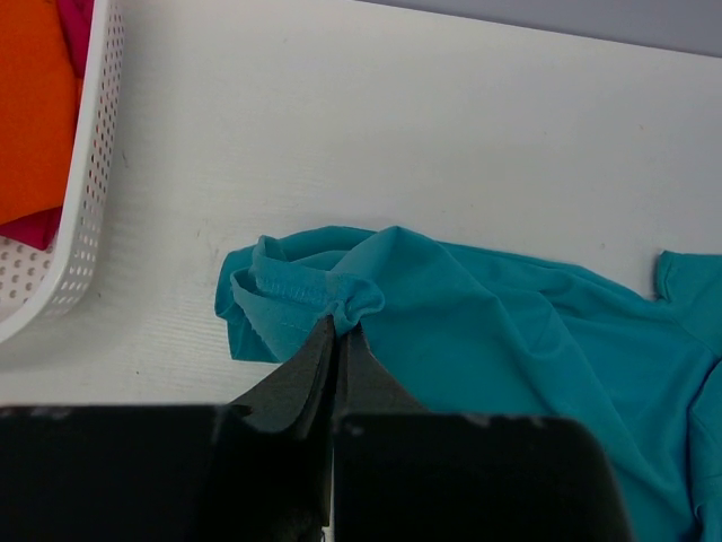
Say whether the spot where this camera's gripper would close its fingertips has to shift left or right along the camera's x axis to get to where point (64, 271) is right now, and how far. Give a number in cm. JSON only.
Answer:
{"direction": "left", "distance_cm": 17.8}

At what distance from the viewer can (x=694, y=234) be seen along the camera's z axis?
409 mm

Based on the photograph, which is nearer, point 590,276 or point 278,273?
point 278,273

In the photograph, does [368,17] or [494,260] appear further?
[368,17]

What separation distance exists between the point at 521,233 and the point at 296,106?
23.0cm

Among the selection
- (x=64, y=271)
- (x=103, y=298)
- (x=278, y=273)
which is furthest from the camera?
(x=103, y=298)

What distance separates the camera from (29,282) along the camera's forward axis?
34.1 cm

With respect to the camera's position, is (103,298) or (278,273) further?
(103,298)

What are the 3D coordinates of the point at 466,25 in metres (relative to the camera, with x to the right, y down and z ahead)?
(0.105, -0.244, 0.428)

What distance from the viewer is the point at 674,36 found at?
1.417 ft

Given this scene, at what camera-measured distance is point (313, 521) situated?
0.072 metres

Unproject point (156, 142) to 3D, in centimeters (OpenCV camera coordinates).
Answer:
(-17.3, -11.4, 37.6)

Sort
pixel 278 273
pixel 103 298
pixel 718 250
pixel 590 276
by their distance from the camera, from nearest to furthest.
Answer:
1. pixel 278 273
2. pixel 103 298
3. pixel 590 276
4. pixel 718 250

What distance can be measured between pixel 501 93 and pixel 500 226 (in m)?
0.132

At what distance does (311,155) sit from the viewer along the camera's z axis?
38.7 cm

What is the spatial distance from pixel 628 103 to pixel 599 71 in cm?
4.2

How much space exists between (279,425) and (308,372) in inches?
1.23

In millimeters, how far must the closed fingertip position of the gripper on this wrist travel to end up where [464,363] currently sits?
228

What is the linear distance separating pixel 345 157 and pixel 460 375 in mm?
208

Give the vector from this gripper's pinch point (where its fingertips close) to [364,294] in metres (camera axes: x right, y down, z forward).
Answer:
(0.007, -0.011, 0.002)

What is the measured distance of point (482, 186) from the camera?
0.397 m

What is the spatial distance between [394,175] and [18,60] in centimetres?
29.8

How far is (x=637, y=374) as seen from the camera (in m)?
0.375

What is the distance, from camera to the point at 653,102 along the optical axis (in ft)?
1.420

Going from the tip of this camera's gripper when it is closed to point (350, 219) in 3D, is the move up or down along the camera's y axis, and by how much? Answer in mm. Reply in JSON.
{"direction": "up", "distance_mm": 65}

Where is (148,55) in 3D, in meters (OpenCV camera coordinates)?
(-0.187, -0.196, 0.390)

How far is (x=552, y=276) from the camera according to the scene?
0.369m
